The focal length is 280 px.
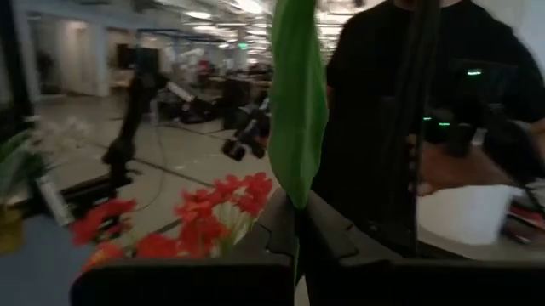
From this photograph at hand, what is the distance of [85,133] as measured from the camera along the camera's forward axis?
2.131 ft

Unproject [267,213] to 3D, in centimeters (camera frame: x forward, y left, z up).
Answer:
(8.2, 0.2, -1.7)

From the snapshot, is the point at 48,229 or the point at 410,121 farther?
the point at 48,229

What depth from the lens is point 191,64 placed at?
5.265 meters

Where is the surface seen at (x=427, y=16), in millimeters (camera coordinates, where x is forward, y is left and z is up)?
(238, -134, 121)

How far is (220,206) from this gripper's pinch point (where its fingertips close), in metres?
0.182

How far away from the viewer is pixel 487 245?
2475 mm

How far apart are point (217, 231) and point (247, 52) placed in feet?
17.754

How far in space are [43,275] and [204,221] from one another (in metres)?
0.545

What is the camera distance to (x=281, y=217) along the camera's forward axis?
78mm

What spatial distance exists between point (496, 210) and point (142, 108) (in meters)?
2.832

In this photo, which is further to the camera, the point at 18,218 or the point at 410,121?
the point at 18,218

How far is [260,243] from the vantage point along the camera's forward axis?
0.208 feet

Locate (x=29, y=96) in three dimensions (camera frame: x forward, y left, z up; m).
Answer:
(0.691, 0.620, 0.150)

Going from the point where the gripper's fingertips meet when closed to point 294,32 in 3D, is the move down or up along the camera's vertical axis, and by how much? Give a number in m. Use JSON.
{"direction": "up", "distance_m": 0.054}

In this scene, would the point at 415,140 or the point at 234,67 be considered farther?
the point at 234,67

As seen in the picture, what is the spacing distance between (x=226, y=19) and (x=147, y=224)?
4276mm

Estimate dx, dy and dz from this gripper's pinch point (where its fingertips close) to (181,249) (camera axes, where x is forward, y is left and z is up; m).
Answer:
(0.134, 0.092, -0.065)

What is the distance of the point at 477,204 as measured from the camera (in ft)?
7.734

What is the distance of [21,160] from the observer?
0.591 metres

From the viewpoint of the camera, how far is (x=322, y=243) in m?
0.071

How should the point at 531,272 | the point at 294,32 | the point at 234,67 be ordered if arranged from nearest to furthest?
the point at 531,272, the point at 294,32, the point at 234,67

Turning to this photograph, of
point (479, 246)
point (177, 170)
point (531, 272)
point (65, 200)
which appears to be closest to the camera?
point (531, 272)

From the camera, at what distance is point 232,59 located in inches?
206.95

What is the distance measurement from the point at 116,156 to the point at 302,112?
1.030 m

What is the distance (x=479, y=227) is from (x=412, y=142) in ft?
9.182

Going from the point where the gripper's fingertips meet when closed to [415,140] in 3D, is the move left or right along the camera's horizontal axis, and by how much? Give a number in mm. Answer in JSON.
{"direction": "right", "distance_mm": 126}
